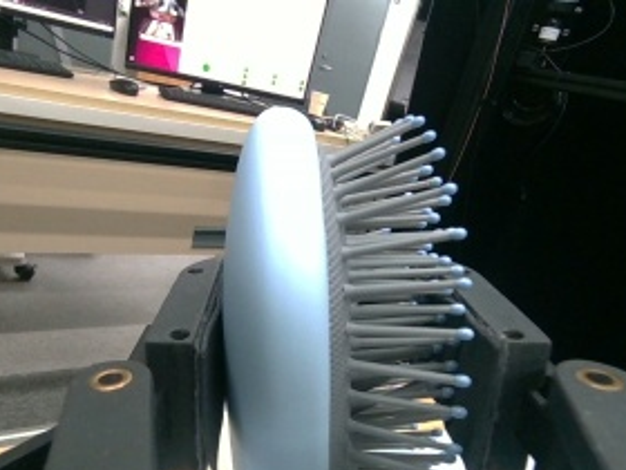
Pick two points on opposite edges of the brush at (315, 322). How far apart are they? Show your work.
Real size ≈ 4.2 cm
Opposite edges: (224, 322), (459, 322)
Size in the image = 459 - 224 = 235 px
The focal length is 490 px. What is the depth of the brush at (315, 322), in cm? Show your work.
Depth = focal length × real size / size in the image = 490 × 4.2 / 235 = 8.8 cm
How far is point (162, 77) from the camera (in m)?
1.509
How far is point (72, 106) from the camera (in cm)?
110.3
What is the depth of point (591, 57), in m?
1.132
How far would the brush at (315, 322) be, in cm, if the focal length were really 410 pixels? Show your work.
Depth = focal length × real size / size in the image = 410 × 4.2 / 235 = 7.3 cm
